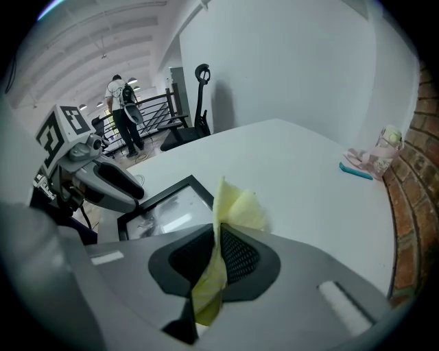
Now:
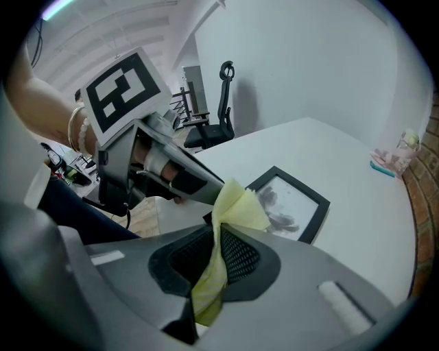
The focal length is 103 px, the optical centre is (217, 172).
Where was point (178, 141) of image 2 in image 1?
[158, 143]
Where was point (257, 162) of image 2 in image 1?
[184, 171]
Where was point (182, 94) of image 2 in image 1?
[167, 95]
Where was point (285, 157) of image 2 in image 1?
[217, 164]
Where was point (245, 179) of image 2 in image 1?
[163, 189]
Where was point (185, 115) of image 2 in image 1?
[169, 116]
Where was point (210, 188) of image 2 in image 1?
[108, 198]
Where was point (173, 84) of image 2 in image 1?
[159, 85]
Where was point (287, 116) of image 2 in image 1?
[260, 118]
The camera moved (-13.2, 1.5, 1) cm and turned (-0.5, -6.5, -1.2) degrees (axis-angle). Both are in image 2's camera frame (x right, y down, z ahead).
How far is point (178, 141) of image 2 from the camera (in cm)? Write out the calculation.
In image 1: (158, 143)
Lens distortion: too large to triangulate
Depth by eye: about 233.4 cm
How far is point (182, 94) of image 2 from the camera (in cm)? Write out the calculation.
In image 1: (167, 95)
Lens distortion: too large to triangulate
Depth by eye: about 272.2 cm
